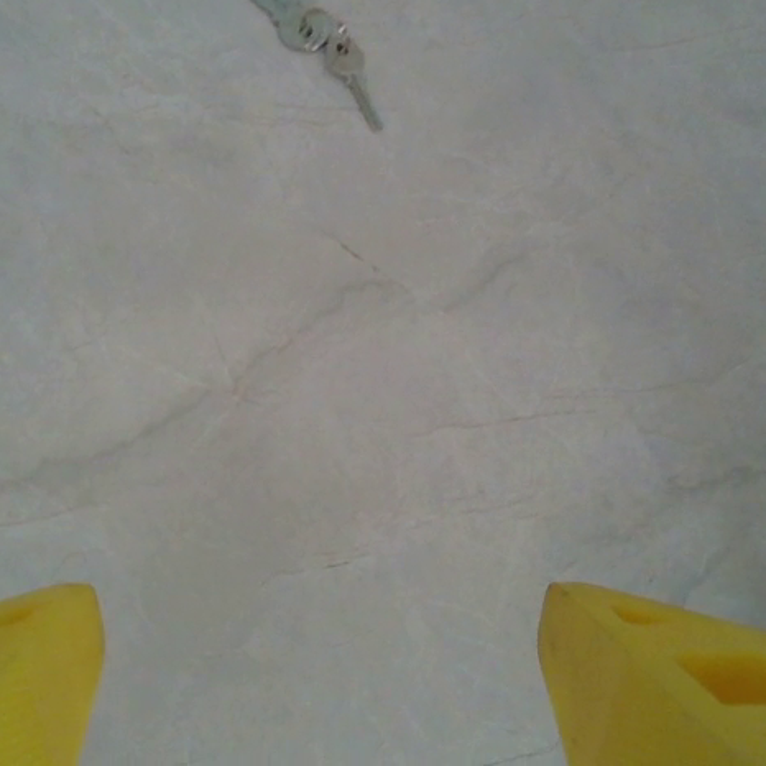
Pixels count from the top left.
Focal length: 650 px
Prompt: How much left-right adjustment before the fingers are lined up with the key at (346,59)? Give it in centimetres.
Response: Probably 1.2 centimetres to the right.

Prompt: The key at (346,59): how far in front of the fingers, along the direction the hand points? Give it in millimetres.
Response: 213 millimetres ahead.

